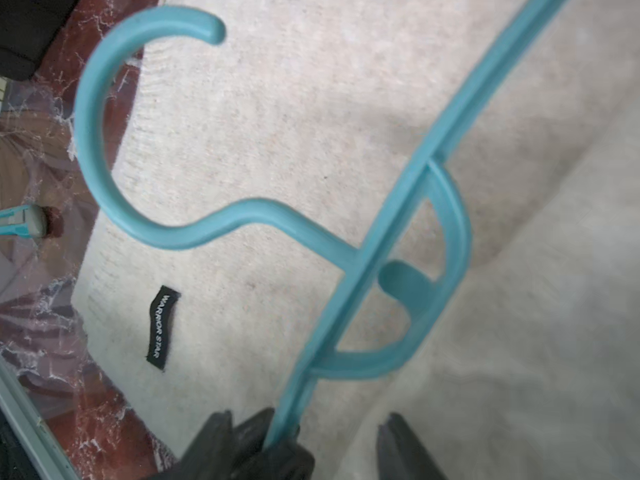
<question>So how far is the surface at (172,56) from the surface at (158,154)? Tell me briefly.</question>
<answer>Around 62 millimetres.</answer>
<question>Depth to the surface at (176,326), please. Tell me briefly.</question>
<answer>About 213 millimetres.</answer>
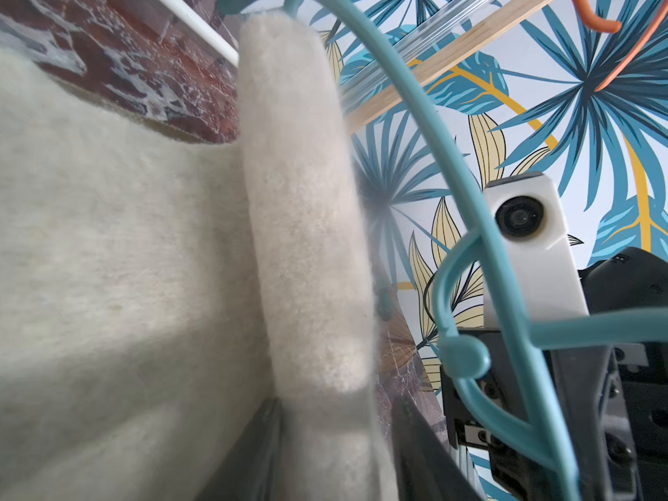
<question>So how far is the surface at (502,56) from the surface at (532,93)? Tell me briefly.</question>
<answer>Around 97 millimetres.</answer>
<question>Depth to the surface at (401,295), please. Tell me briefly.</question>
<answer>About 634 millimetres.</answer>
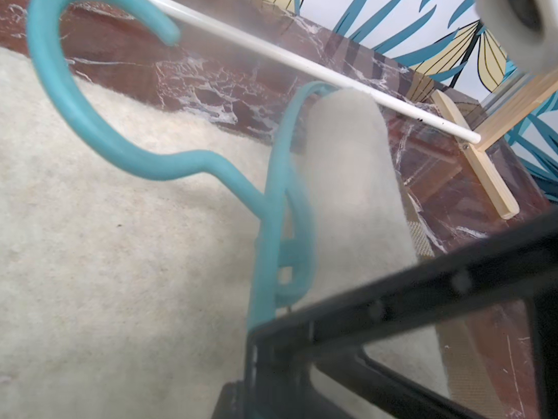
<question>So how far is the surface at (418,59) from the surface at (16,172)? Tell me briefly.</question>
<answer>Around 619 millimetres.</answer>
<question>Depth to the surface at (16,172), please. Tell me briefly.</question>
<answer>About 150 millimetres.</answer>
